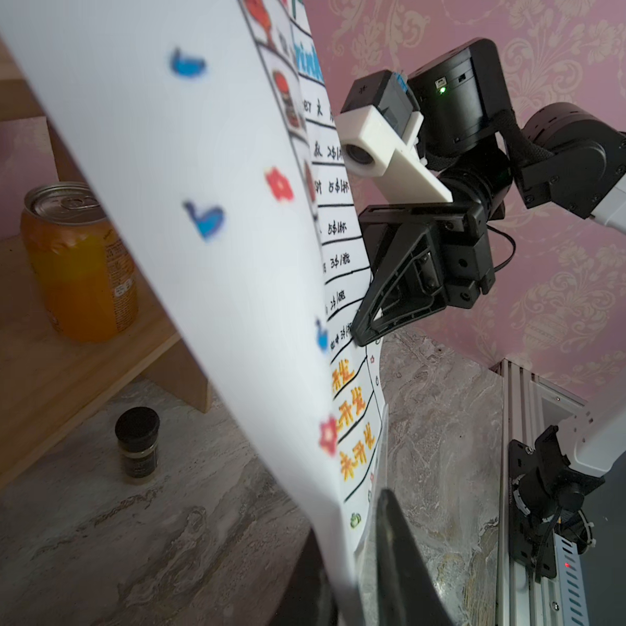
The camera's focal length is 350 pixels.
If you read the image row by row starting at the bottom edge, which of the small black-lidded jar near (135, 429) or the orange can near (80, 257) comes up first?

the small black-lidded jar

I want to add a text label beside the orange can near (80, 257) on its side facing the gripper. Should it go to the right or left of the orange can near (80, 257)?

right

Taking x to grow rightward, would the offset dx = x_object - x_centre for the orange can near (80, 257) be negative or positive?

negative

